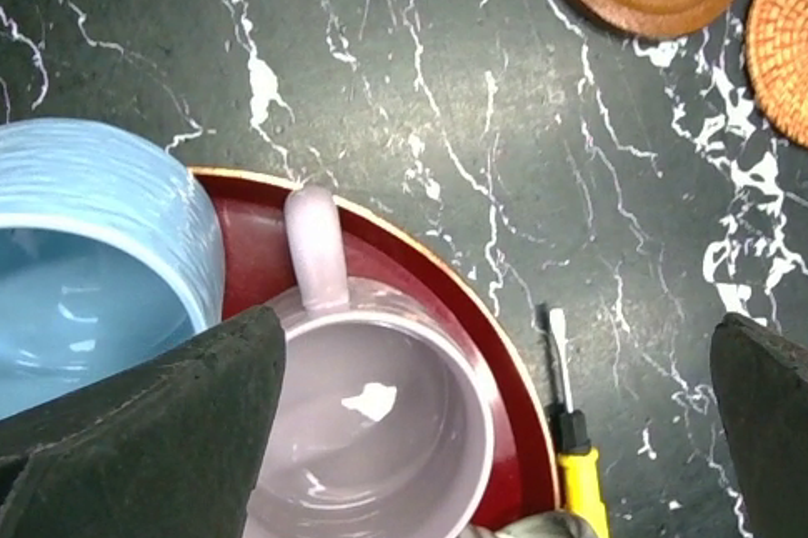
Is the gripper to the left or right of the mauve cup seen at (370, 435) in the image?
right
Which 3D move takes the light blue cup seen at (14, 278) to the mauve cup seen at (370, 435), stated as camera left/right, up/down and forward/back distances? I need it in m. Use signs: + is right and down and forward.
[+0.124, +0.062, +0.024]
